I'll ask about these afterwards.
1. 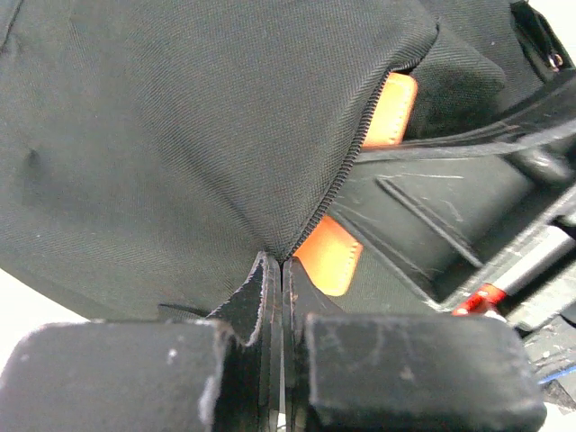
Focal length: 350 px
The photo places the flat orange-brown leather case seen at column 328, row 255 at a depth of 6.2 in.
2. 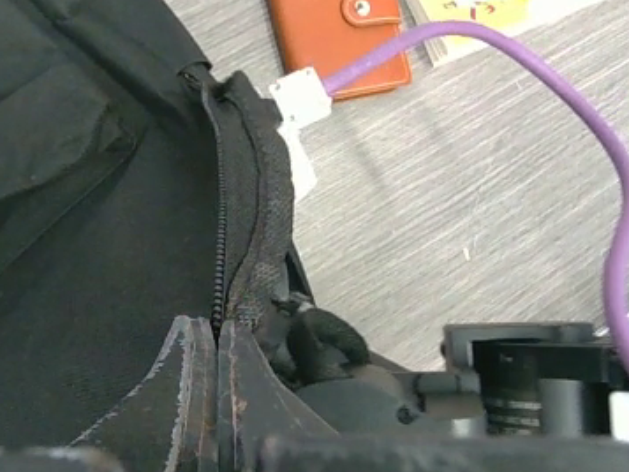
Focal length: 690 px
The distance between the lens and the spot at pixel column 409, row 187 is 18.3 in.
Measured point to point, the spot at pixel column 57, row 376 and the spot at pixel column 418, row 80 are 11.8 in apart.
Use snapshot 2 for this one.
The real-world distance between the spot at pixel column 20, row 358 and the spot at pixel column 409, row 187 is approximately 10.5 in.
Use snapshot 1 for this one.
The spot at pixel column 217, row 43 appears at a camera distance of 6.0 in.
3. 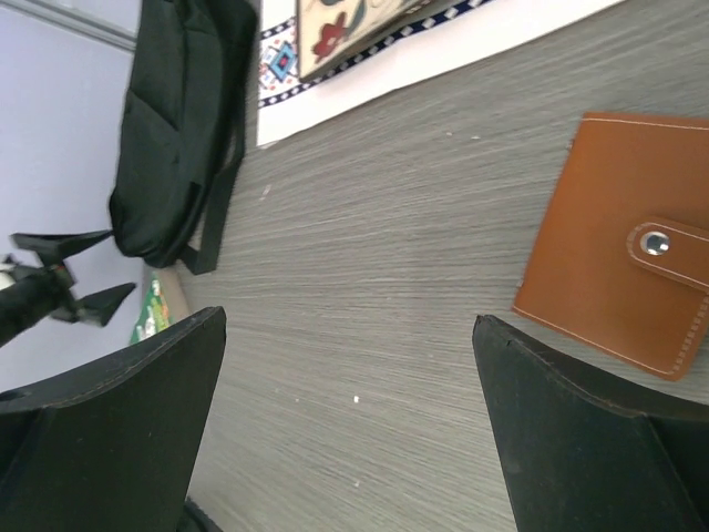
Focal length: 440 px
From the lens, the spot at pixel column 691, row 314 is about 6.7 in away.
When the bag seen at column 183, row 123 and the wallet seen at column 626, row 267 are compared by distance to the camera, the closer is the wallet.
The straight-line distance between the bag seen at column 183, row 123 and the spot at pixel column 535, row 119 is 17.1 in.
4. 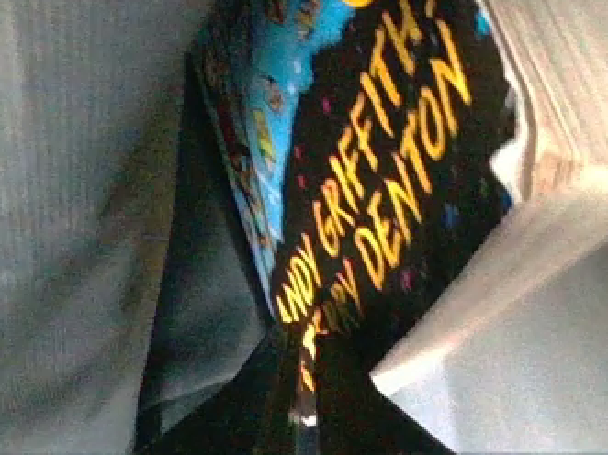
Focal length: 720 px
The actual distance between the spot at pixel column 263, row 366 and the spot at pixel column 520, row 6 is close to 2.6 in.
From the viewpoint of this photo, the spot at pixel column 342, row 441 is 3.4 in away.
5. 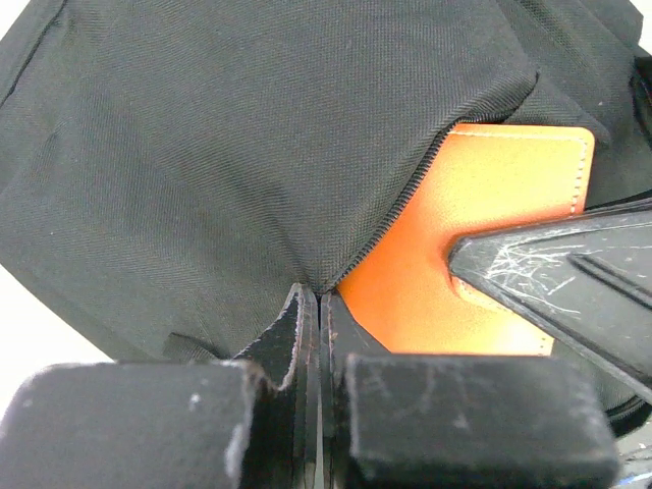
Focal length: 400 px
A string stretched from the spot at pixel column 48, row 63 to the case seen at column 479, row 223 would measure 9.1 in.
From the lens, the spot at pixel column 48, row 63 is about 8.2 in away.
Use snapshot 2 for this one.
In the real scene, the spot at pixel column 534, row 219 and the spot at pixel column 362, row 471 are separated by 19.0 in, point to point.
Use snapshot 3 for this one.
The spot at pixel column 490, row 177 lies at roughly 10.1 in from the camera.
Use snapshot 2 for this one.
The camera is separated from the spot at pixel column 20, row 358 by 12.8 in.
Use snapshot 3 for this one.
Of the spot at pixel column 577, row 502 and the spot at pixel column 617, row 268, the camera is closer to the spot at pixel column 577, row 502.
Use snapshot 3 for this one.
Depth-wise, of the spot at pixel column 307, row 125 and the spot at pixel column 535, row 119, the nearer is the spot at pixel column 535, row 119.
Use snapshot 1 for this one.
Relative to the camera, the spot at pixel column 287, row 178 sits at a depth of 5.6 in.
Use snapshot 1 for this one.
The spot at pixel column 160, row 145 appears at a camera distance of 6.8 in.
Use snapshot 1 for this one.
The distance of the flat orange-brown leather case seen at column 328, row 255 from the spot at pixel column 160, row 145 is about 3.8 in.
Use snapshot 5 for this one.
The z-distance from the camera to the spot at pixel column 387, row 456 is 1.2 in.
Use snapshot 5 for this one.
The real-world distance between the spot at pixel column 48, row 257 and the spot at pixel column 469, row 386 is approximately 9.7 in.
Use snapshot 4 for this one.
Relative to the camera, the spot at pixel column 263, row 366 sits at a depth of 4.6 in.
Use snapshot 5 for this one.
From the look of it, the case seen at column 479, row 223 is 5.5 in from the camera.
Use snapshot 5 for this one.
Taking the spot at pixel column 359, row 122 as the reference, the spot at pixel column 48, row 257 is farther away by 3.0 in.
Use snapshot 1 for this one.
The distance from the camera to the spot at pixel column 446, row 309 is 5.0 in.
